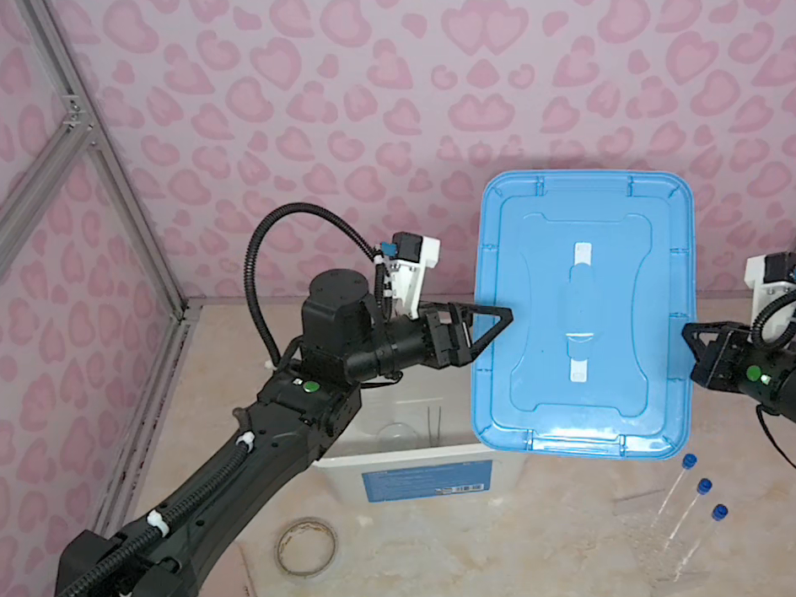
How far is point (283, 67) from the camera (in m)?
0.923
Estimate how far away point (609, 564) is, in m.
0.900
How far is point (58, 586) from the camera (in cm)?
44.1
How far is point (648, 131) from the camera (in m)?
1.008
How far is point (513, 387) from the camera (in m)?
0.734
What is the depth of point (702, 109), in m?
0.979
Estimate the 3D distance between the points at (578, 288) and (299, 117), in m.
0.541
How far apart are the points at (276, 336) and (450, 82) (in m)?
0.537
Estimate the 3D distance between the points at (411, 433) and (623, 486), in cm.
34.0
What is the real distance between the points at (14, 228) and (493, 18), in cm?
68.3
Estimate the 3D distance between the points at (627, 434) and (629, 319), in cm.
13.3
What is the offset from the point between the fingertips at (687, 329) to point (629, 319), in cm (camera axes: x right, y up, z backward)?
-6.4, 1.2, -0.8
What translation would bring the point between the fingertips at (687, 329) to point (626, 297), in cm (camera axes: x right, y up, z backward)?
-6.5, 3.8, -1.5
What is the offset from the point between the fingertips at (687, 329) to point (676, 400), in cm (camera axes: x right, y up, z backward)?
-1.2, -8.2, -0.1
